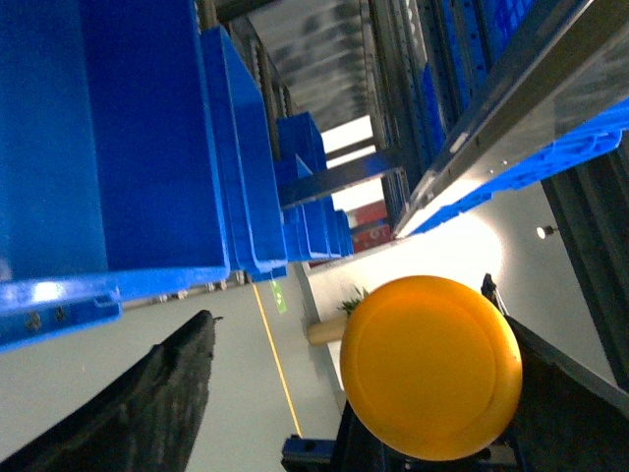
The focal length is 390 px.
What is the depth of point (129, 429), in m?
0.07
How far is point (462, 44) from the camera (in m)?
0.47
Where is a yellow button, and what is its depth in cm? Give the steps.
Location: (430, 364)
Opposite edges: (341, 368), (521, 368)
Size in pixels = 521 − 341 = 180 px
Real size ≈ 3.9 cm
Depth = focal length × real size / size in pixels = 390 × 3.9 / 180 = 8.4 cm
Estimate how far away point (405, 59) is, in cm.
96.2
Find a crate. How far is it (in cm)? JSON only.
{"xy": [112, 220], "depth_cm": 52.5}
